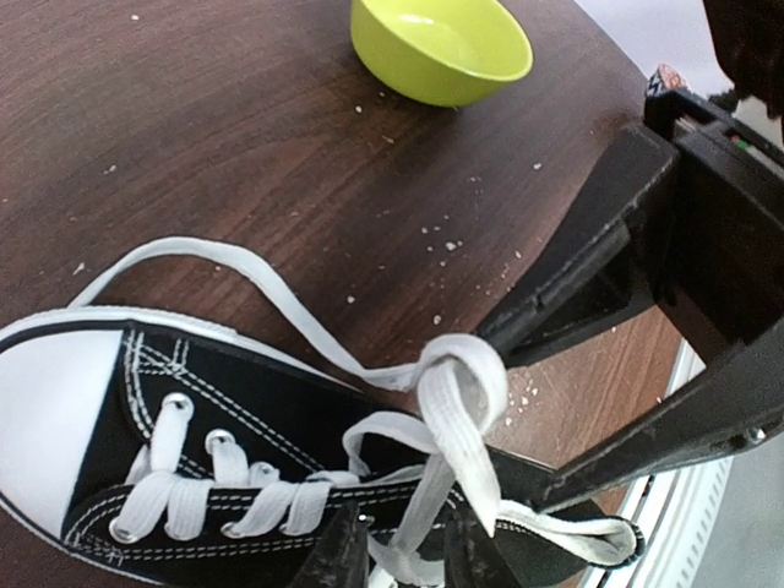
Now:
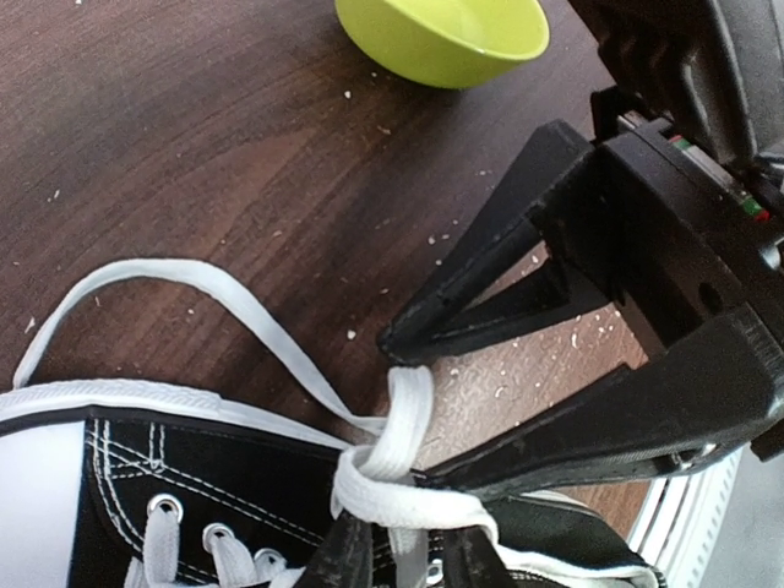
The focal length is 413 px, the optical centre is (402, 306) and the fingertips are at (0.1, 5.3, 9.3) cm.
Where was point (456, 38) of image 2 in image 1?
[447, 61]
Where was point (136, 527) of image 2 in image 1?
[150, 415]
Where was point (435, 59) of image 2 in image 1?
[433, 81]
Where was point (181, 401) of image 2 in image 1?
[204, 327]
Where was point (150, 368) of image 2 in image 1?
[179, 309]
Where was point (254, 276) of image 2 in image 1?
[273, 245]
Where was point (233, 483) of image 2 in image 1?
[242, 396]
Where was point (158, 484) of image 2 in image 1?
[176, 384]
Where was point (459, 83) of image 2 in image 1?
[455, 102]
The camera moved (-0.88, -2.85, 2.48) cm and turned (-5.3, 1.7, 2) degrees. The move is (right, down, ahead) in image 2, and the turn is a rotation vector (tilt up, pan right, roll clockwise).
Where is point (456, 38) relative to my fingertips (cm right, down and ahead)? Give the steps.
In image 1: (447, 61)
Lens distortion: significant, but it mostly cancels in the depth
Corrected for the turn = (447, 61) rotated by (5.3, -1.7, -2) degrees = (427, 6)
Shift in y = 6 - 38 = -32 px
Pixels from centre = 6 - 306 = -300 px
Depth = (focal length × move down - pixels from centre × move ahead) / shift = (413 × (-2.85) - (-300) × 2.48) / (-32) = (-1177.05 - (-744)) / (-32) = -433.05 / (-32) = 13.5 cm
Right of the camera ≈ 2.1 cm
Down from the camera ≈ -10.3 cm
From the fingertips = (right, down, depth) - fingertips = (2.1, -10.3, 13.5) - (0.1, 5.3, 9.3) = (2.0, -15.6, 4.2) cm
Would the fingertips close on that exact spot? no
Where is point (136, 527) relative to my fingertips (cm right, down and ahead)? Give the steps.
In image 1: (150, 415)
Lens distortion: too large to triangulate
Estimated depth ≈ 7.6 cm
Right of the camera ≈ -6.5 cm
Down from the camera ≈ 5.4 cm
From the fingertips = (right, down, depth) - fingertips = (-6.5, 5.4, 7.6) - (0.1, 5.3, 9.3) = (-6.6, 0.1, -1.7) cm
Would the fingertips close on that exact spot? no
